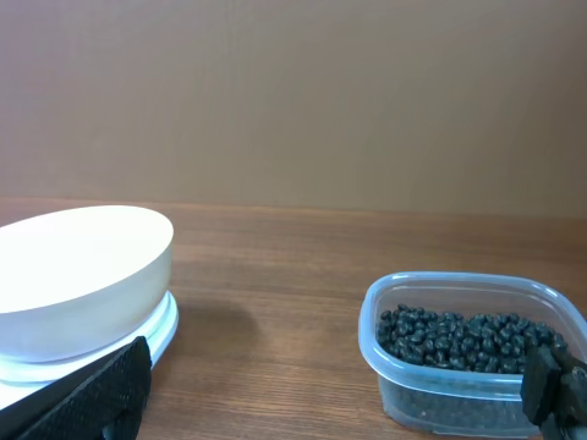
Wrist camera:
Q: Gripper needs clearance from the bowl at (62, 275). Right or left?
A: right
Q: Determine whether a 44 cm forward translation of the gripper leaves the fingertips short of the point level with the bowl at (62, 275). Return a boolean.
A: false
